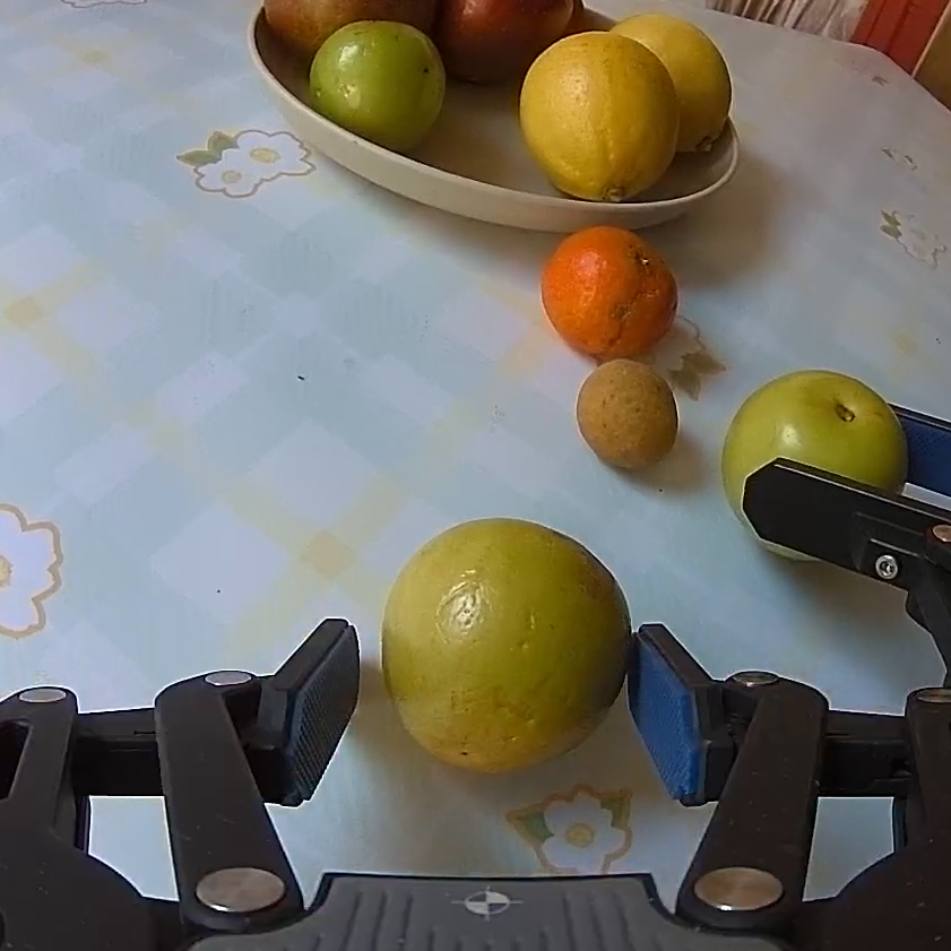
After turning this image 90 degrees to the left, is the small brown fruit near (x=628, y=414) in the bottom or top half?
top

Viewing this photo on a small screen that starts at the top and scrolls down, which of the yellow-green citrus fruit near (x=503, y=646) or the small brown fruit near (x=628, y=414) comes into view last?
the yellow-green citrus fruit

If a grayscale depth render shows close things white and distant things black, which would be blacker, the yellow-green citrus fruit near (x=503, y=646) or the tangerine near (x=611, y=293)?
the tangerine

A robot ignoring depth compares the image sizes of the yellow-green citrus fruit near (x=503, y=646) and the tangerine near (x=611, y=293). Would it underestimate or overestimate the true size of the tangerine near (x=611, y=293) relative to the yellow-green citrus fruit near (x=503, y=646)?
underestimate

